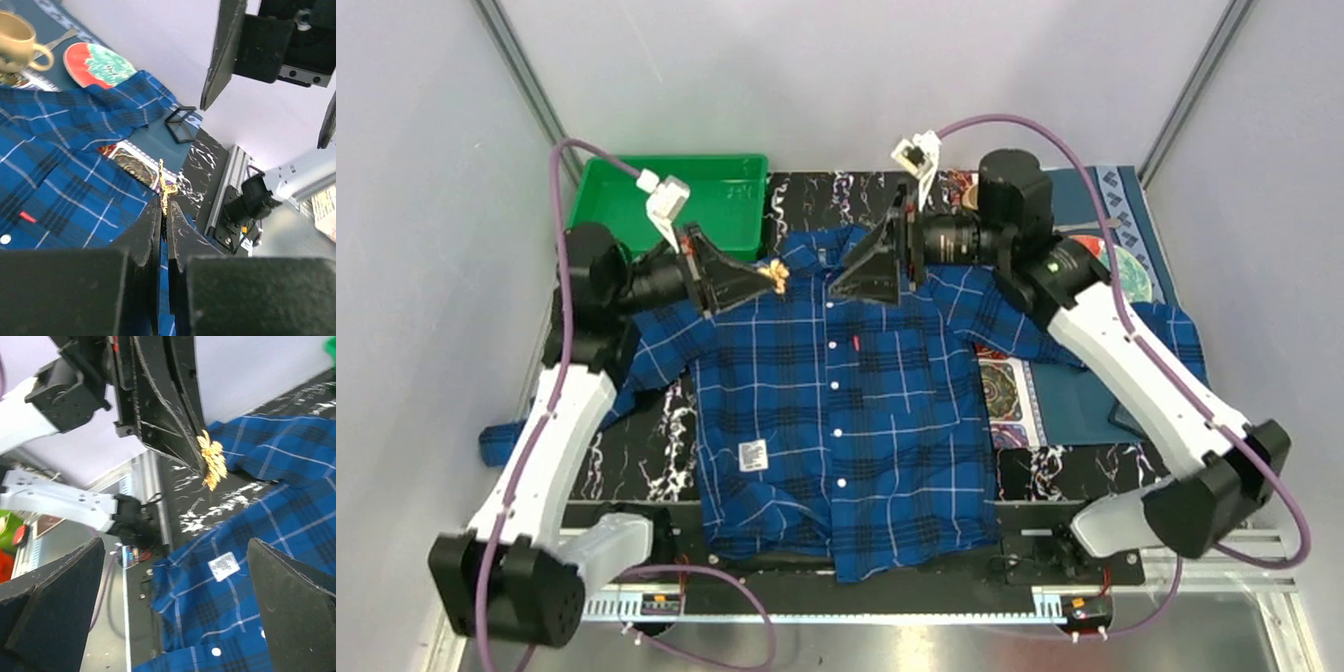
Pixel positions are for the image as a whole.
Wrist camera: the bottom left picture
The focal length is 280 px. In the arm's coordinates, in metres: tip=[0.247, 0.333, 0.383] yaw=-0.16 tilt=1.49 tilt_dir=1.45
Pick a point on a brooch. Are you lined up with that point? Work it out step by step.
Brooch: pixel (211, 462)
Spot straight below the gripper: (290, 638)
Offset right in the image ≈ 0.016 m, ignoring height (the point only appears left of the landing spot because of the viewpoint)
Offset up in the image ≈ 0.076 m
Image right, in the arm's axes = (cos(yaw), sin(yaw)) = (cos(-0.16), sin(-0.16)) = (0.987, -0.159)
Image up, in the arm's axes = (-sin(yaw), cos(yaw)) = (0.159, 0.987)
Move = offset right × image right + offset up × image up = 0.016 × (0.987, -0.159) + 0.076 × (0.159, 0.987) = (0.028, 0.072) m
New position = tip + move = (0.247, 0.333) + (0.028, 0.072) = (0.275, 0.405) m
Length of the move = √(0.028² + 0.072²) = 0.077 m
Lined up (within 0.02 m)? 0.077 ≥ 0.02, so no
